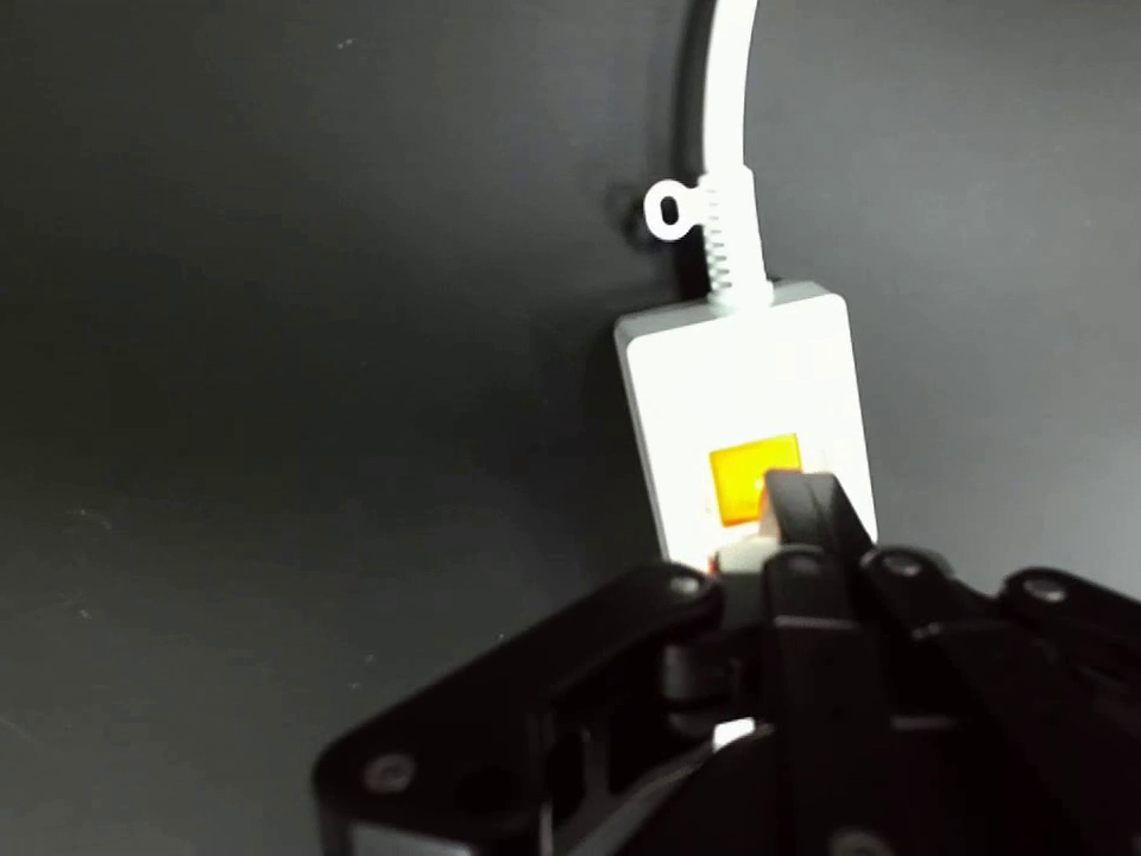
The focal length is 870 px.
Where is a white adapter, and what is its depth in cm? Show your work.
Position in the image: (741, 376)
Endpoints: (638, 445), (858, 405)
Size in the image = sqrt((858 - 638)**2 + (445 - 405)**2) = 224 px
Actual size ~ 5.0 cm
Distance = focal length * actual size / size in the image = 870 * 5.0 / 224 = 19.4 cm
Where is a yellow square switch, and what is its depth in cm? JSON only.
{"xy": [741, 461], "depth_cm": 19.4}
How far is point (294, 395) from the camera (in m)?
0.214
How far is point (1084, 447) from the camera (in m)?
0.244
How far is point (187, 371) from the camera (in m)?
0.210
